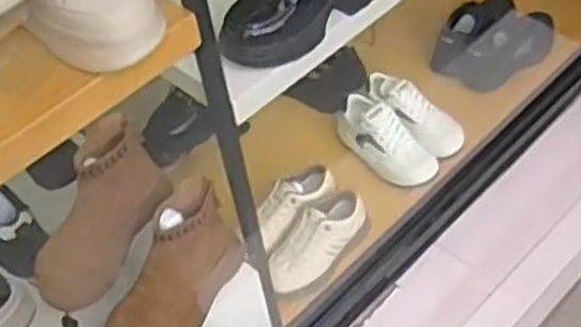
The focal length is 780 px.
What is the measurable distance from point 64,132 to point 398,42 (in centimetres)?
107.1

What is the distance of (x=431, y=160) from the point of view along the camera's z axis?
138.0cm

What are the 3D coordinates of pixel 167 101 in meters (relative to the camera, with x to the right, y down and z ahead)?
(-0.209, -0.104, 1.366)

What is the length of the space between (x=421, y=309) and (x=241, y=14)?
686 mm

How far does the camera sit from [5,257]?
3.728ft

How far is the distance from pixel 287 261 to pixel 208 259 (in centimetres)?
21.4

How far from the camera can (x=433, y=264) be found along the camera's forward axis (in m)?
1.437

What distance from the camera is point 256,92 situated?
950 millimetres

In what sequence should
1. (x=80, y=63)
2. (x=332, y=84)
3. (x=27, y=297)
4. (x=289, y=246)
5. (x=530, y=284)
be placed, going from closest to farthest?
(x=80, y=63) → (x=27, y=297) → (x=289, y=246) → (x=530, y=284) → (x=332, y=84)

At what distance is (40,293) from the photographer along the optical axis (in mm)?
1046

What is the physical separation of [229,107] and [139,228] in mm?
290

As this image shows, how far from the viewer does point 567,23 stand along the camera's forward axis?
1.708 meters

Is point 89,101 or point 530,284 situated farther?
point 530,284

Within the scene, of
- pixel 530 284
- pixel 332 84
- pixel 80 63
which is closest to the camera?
pixel 80 63

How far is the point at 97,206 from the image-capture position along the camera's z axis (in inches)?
42.56

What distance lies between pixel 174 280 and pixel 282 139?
544 mm

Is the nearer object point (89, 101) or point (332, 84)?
point (89, 101)

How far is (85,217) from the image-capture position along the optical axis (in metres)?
1.075

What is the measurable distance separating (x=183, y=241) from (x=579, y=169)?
0.911 m

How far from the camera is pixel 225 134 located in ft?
3.185

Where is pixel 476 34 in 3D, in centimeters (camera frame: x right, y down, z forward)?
(38.1, -25.9, 161.3)

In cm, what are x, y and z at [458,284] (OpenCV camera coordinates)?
(30.7, 22.2, 140.4)

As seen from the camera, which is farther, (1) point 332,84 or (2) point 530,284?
(1) point 332,84
